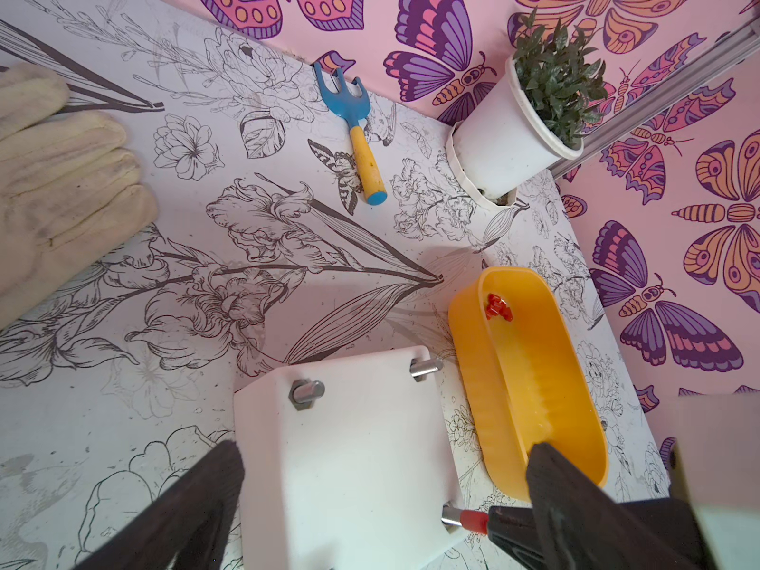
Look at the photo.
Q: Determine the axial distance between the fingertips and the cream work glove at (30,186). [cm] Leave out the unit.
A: 15.2
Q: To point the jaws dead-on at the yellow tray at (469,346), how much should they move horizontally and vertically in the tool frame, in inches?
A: 3.7 right and 5.4 down
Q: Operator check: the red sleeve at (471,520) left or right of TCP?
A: right
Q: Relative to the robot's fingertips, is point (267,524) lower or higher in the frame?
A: Lower
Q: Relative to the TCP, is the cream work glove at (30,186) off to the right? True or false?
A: False
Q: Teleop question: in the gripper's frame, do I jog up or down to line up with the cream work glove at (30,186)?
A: up
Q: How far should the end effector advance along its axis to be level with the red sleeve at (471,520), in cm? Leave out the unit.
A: 3.8
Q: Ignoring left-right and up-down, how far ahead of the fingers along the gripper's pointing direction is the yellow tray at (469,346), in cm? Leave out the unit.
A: 23.0
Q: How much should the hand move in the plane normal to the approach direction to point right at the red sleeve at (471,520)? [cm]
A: 4.6 right and 10.0 down
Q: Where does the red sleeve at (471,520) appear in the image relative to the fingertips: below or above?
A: Below
